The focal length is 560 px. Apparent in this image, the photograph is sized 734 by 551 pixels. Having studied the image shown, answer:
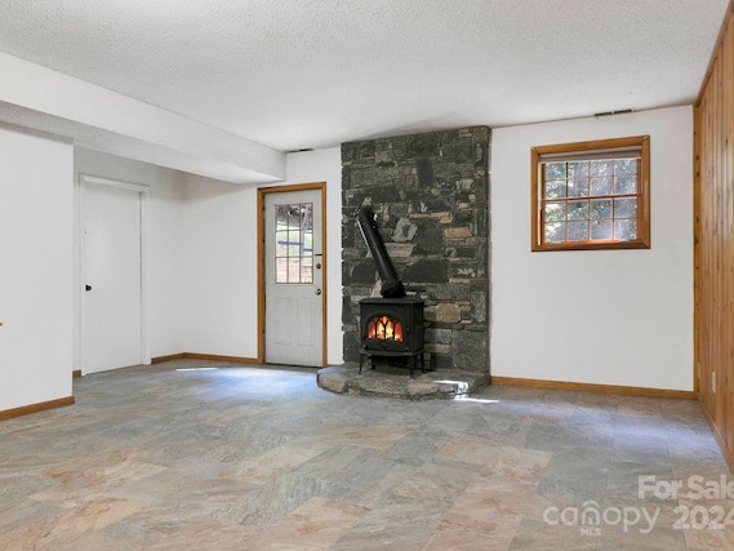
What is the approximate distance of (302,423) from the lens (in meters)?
4.13

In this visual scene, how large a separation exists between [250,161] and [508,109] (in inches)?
110

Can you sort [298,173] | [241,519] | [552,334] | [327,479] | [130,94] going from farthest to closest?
[298,173] → [552,334] → [130,94] → [327,479] → [241,519]

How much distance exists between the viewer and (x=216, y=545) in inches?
87.7

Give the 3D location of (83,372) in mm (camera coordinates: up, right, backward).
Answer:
(-1073, -3148, -6109)

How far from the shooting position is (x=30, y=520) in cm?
245

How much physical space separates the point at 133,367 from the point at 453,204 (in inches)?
168

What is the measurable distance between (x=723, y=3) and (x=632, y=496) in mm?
2726

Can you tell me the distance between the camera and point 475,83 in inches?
172

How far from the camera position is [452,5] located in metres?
3.12

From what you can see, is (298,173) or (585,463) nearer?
(585,463)

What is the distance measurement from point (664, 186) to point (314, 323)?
12.9ft

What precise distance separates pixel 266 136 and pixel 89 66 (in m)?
2.17

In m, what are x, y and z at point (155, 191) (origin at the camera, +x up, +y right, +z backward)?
(1.07, -2.70, -7.03)

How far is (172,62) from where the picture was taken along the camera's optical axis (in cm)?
391

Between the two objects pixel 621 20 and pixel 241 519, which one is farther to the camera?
pixel 621 20

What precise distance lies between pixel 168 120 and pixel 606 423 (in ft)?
14.6

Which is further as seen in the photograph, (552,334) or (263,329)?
(263,329)

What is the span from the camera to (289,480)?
2.96 metres

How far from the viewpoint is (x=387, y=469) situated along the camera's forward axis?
3.15 m

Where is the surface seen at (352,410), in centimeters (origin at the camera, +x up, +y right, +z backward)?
(-111, -12, -455)

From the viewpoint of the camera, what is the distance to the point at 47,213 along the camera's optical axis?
4562 millimetres

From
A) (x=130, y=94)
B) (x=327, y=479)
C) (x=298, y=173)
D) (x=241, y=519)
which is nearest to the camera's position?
(x=241, y=519)
